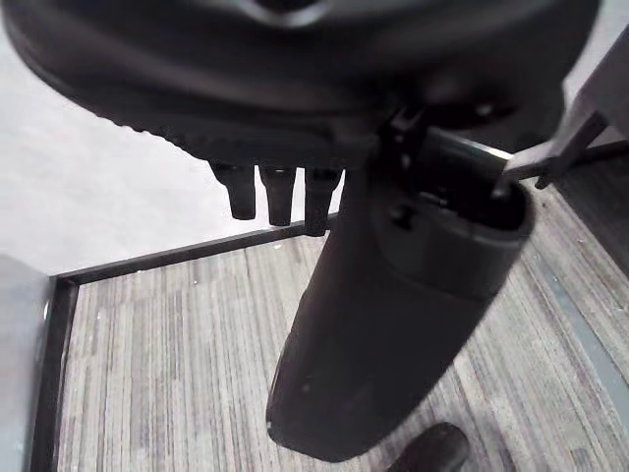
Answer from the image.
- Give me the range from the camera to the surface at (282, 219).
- 14.3 cm
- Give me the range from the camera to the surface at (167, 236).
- 64.8 cm
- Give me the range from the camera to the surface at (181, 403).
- 59.3 cm
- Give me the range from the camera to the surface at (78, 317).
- 68.7 cm
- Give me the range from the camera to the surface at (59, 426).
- 58.3 cm
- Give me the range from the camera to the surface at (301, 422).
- 12.9 cm
